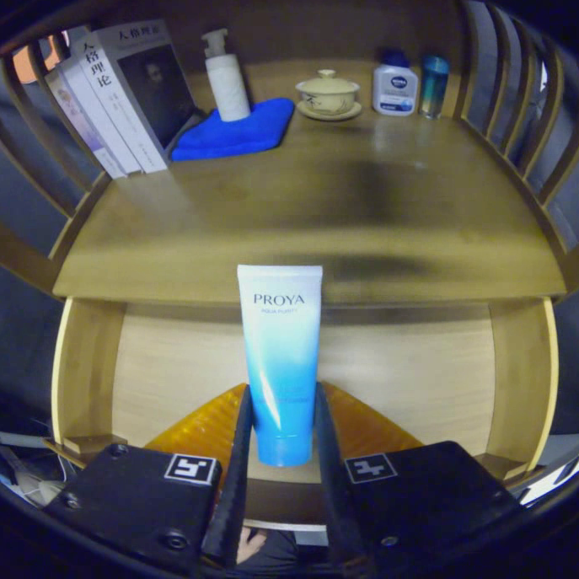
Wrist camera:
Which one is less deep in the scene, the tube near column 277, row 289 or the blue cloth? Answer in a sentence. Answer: Checking the tube near column 277, row 289 against the blue cloth, the one with less depth is the tube.
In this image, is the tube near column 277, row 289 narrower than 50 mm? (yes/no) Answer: Yes.
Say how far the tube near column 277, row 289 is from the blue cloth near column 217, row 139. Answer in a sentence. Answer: A straight line from the tube near column 277, row 289 to the blue cloth near column 217, row 139 would be 265 mm long.
